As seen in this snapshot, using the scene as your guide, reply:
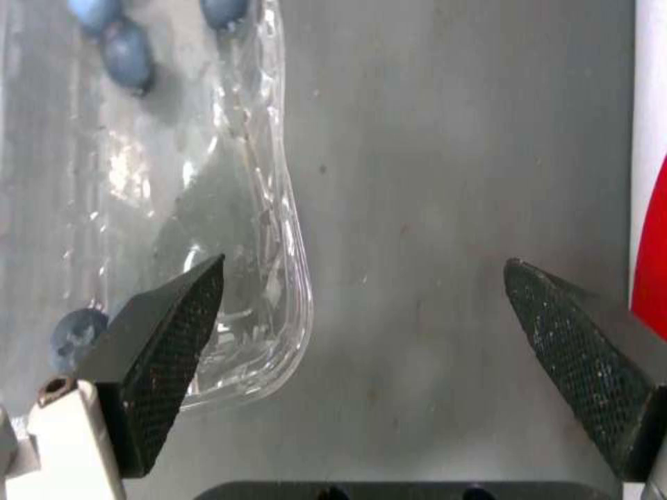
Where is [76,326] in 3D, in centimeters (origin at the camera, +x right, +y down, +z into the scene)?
(-9.9, 2.1, 12.7)

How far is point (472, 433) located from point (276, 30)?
0.150 meters

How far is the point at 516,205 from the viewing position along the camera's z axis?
0.453ft

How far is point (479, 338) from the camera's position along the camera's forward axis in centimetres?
12.8

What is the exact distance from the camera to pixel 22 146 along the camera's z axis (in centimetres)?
14.2

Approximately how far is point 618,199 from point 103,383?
0.183 m

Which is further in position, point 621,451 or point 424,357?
point 424,357

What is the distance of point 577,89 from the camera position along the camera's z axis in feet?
0.486

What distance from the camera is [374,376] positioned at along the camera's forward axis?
4.93 inches

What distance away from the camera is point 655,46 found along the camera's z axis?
0.432 ft

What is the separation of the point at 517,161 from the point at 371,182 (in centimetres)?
6.3

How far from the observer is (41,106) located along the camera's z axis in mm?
146

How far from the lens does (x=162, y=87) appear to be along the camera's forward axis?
0.148 m

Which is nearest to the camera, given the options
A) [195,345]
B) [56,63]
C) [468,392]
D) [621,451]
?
[621,451]

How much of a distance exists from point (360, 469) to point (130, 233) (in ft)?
0.372

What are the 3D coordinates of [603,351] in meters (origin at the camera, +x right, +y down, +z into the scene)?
(0.062, 0.017, 0.077)

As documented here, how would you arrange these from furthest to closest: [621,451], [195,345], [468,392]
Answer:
[468,392]
[195,345]
[621,451]

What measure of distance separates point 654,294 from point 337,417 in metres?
0.115

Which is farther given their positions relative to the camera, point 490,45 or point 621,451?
point 490,45

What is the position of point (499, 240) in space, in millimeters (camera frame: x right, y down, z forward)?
(67, -4, 135)

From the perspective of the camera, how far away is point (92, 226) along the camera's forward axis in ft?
0.445

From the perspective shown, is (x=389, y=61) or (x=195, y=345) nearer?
(x=195, y=345)
